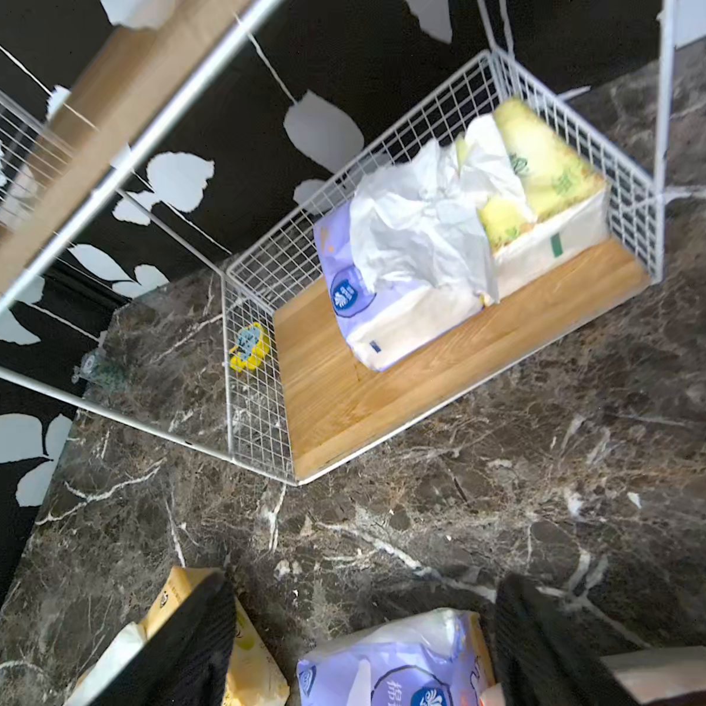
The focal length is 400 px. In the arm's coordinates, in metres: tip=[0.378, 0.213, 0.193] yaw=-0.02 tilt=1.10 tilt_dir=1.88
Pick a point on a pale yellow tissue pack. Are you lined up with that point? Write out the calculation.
Pale yellow tissue pack: at (256, 682)
Going straight down, the gripper lands at: (528, 608)
Offset right in the image ≈ -0.180 m
Offset up in the image ≈ -0.043 m
Image right, in the arm's axes = (cos(yaw), sin(yaw)) = (cos(-0.02), sin(-0.02)) = (1.000, -0.020)
Image up, in the arm's axes = (-sin(yaw), cos(yaw)) = (0.020, 1.000)
Move = offset right * image right + offset up * image up = -0.180 * (1.000, -0.020) + (-0.043) * (0.020, 1.000) = (-0.181, -0.039) m
Target = tip + move = (0.378, 0.213) + (-0.181, -0.039) = (0.197, 0.174) m
Distance to move = sqrt((-0.181)^2 + (-0.039)^2) = 0.185 m
Lined up (within 0.02 m)? 0.185 >= 0.02, so no
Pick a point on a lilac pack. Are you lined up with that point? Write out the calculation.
Lilac pack: at (417, 660)
Going straight down, the gripper lands at: (528, 608)
Offset right in the image ≈ -0.051 m
Offset up in the image ≈ -0.023 m
Image right, in the arm's axes = (cos(yaw), sin(yaw)) = (cos(-0.02), sin(-0.02)) = (1.000, -0.020)
Image up, in the arm's axes = (-sin(yaw), cos(yaw)) = (0.020, 1.000)
Move = offset right * image right + offset up * image up = -0.051 * (1.000, -0.020) + (-0.023) * (0.020, 1.000) = (-0.051, -0.022) m
Target = tip + move = (0.378, 0.213) + (-0.051, -0.022) = (0.327, 0.191) m
Distance to move = sqrt((-0.051)^2 + (-0.022)^2) = 0.056 m
Lined up (within 0.02 m)? 0.056 >= 0.02, so no
